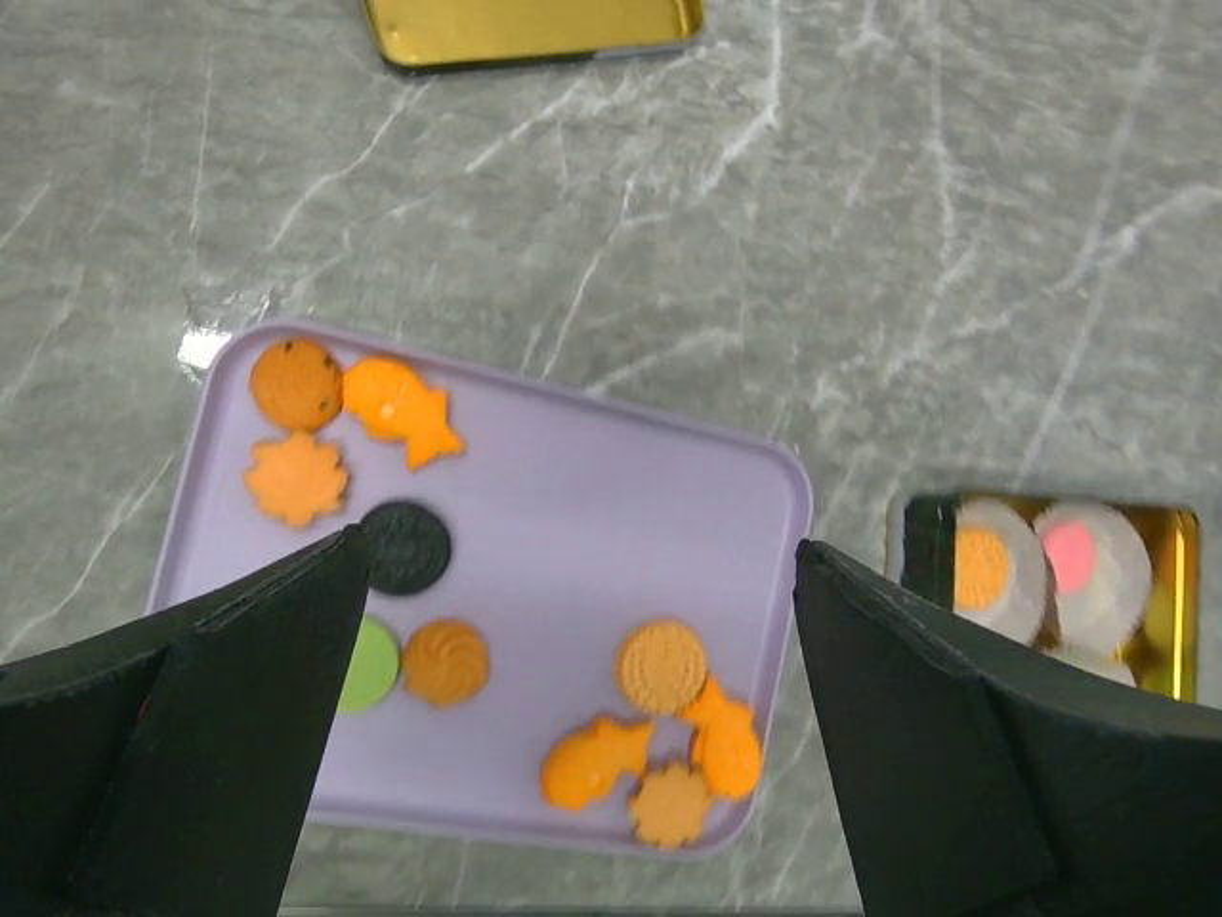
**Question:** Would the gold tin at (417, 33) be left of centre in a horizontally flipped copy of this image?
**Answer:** no

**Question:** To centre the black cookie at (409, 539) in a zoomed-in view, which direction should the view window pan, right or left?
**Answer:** left

